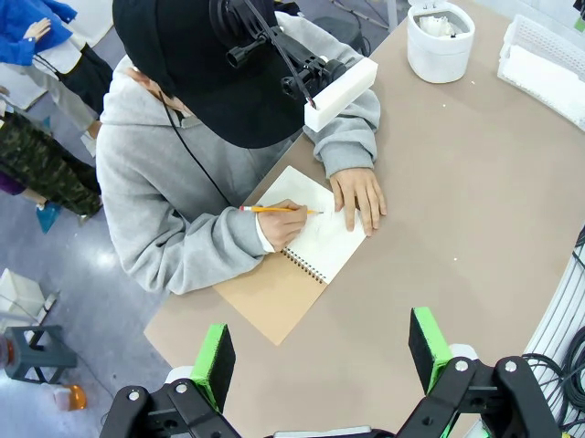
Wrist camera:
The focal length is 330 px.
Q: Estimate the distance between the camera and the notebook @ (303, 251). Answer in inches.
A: 23.3 in
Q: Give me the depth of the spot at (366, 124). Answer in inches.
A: 23.0 in
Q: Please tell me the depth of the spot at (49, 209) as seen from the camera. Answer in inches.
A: 75.4 in
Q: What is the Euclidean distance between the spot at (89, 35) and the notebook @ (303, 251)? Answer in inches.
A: 142.1 in
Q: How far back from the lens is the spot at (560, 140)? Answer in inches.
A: 20.8 in
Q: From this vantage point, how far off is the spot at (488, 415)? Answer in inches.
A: 3.5 in
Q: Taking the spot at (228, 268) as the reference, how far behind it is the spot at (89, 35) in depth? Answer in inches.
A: 81.1 in
